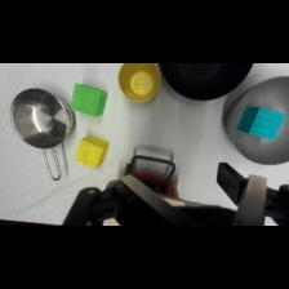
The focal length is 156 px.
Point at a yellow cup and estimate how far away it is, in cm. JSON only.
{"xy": [140, 82], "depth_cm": 36.5}
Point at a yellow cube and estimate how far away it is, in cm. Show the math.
Location: (92, 151)
Edges: (79, 147), (103, 156)
Size in pixels = √((103 − 79)² + (156 − 147)²) = 26 px
Real size ≈ 5.9 cm
Distance from the camera = focal length × real size ÷ size in pixels = 156 × 5.9 ÷ 26 = 35.4 cm
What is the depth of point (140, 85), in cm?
36.7
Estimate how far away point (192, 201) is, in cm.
44.1
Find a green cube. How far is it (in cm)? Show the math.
Location: (89, 100)
Edges: (85, 113), (91, 86)
Size in pixels = √((91 − 85)² + (113 − 86)²) = 28 px
Real size ≈ 5.8 cm
Distance from the camera = focal length × real size ÷ size in pixels = 156 × 5.8 ÷ 28 = 32.3 cm
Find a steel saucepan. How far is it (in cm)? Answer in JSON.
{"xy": [40, 120], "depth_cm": 40.1}
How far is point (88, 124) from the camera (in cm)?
40.1
